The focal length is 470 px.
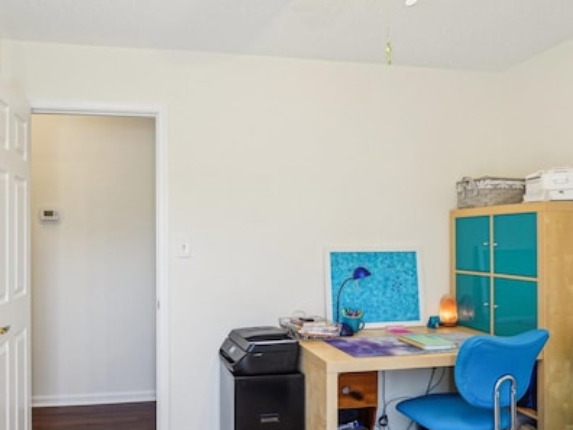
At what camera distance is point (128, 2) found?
2174 millimetres

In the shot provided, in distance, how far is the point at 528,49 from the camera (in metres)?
3.01

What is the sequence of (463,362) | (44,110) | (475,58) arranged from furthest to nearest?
(475,58), (44,110), (463,362)

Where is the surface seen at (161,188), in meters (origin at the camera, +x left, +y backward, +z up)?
(0.74, -2.70, 0.15)

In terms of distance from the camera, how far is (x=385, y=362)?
2232mm

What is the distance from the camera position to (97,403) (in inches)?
140

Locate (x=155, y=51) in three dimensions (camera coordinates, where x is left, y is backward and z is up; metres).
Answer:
(0.77, -2.73, 0.95)

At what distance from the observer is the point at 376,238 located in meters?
3.08

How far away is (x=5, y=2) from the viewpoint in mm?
2104

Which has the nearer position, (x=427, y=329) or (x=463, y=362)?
(x=463, y=362)

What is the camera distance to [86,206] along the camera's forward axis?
143 inches

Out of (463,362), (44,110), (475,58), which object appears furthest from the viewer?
(475,58)

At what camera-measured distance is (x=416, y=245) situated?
315cm

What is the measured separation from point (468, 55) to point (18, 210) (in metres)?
2.73

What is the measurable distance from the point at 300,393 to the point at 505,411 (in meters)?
1.03

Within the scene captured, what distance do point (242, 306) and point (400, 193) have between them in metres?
1.25

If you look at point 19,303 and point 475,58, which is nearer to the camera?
point 19,303

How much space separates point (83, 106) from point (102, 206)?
4.15ft

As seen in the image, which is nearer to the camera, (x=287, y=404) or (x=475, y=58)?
(x=287, y=404)

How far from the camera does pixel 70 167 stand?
3611 millimetres

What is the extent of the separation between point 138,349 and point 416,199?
7.94ft

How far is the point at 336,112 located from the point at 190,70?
3.08ft

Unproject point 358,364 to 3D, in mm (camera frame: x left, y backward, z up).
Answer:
(-320, -2177, -684)
